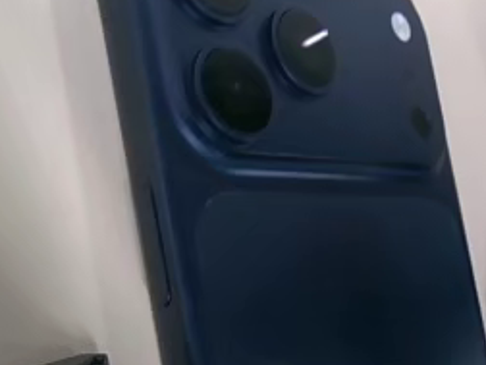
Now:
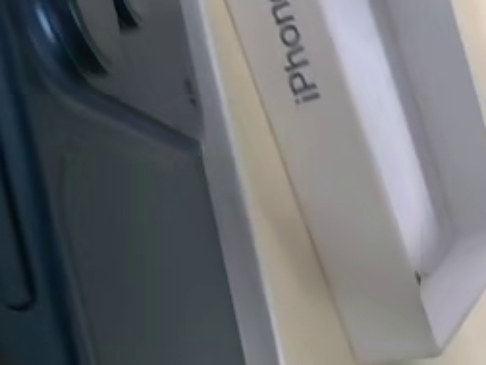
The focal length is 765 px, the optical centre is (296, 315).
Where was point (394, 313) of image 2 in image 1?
out of view
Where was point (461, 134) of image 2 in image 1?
out of view
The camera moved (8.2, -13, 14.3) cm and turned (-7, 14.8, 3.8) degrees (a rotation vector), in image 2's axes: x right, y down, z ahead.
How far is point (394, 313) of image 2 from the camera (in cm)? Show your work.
In image 1: out of view, so can't triangulate
Depth by eye ≈ 22.3 cm
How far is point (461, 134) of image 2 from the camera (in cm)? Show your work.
In image 1: out of view, so can't triangulate
Depth by eye ≈ 29.0 cm
